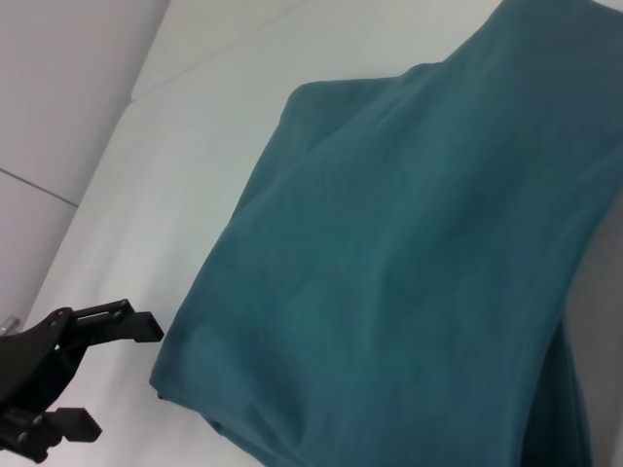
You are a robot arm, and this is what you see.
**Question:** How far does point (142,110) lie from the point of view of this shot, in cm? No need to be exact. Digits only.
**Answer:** 83

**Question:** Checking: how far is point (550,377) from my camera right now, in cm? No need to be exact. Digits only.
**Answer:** 22

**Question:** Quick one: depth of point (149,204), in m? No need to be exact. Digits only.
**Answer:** 0.65

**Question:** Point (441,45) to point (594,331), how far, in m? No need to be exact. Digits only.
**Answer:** 0.21

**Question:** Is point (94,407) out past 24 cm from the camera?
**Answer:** Yep.

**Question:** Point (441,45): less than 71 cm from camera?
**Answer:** Yep.

